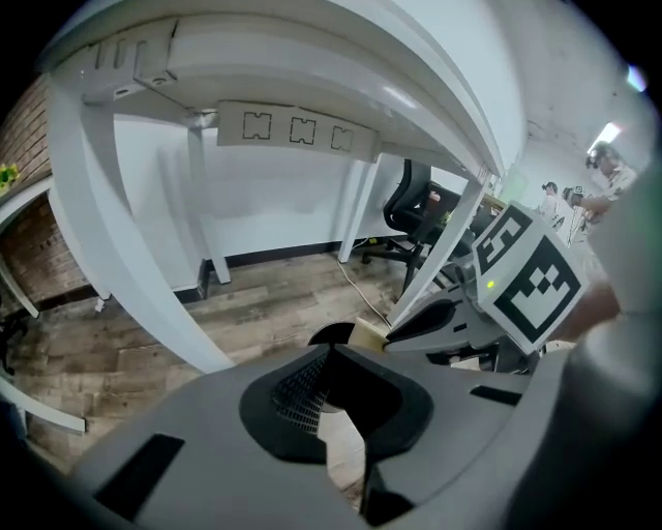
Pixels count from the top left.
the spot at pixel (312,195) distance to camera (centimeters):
80.7
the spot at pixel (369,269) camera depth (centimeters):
108.3
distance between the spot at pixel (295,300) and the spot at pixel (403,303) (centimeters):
52.1
